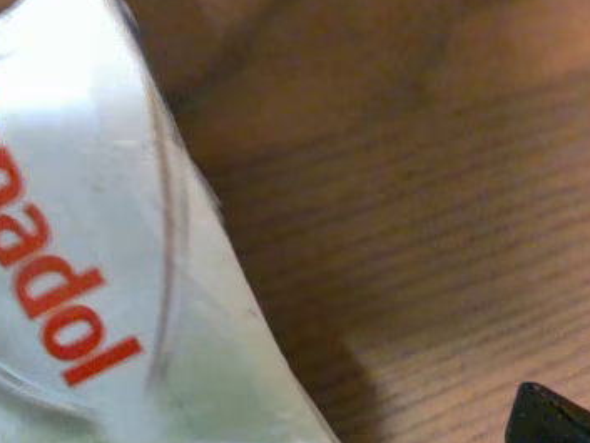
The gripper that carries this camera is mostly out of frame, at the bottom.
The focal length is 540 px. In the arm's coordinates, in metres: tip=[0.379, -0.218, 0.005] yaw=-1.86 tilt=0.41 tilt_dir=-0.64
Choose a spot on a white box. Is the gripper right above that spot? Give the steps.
White box: at (62, 261)
Where the gripper would land: (241, 424)
Offset right in the image ≈ -0.027 m
Offset up in the image ≈ 0.031 m
Image right, in the arm's axes = (cos(yaw), sin(yaw)) = (cos(-1.86), sin(-1.86)) = (-0.285, -0.958)
Image up, in the arm's axes = (-sin(yaw), cos(yaw)) = (0.958, -0.285)
Move = offset right × image right + offset up × image up = -0.027 × (-0.285, -0.958) + 0.031 × (0.958, -0.285) = (0.037, 0.017) m
New position = tip + move = (0.379, -0.218) + (0.037, 0.017) = (0.416, -0.201) m
Distance to move = √(0.037² + 0.017²) = 0.041 m
Lined up (within 0.02 m)? 0.041 ≥ 0.02, so no
